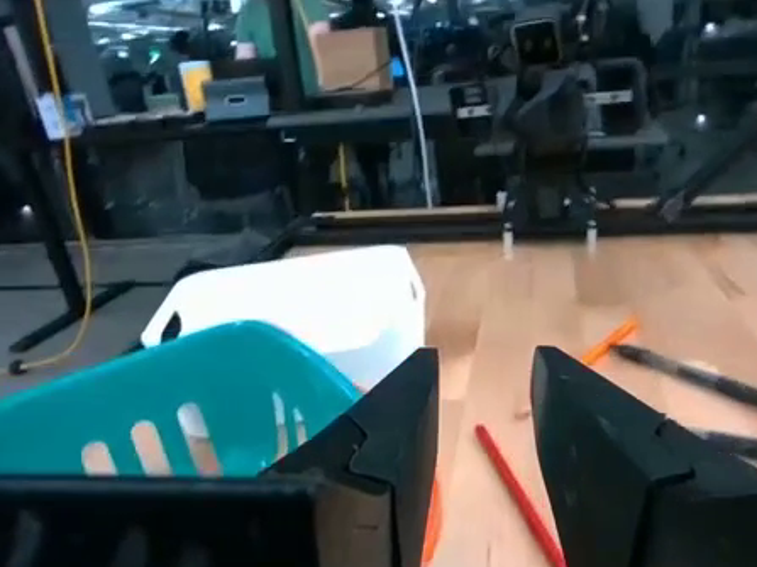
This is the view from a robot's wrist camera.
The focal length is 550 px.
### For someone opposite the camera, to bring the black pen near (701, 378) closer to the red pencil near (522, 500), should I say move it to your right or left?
right

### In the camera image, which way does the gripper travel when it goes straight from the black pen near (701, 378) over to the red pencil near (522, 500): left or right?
left

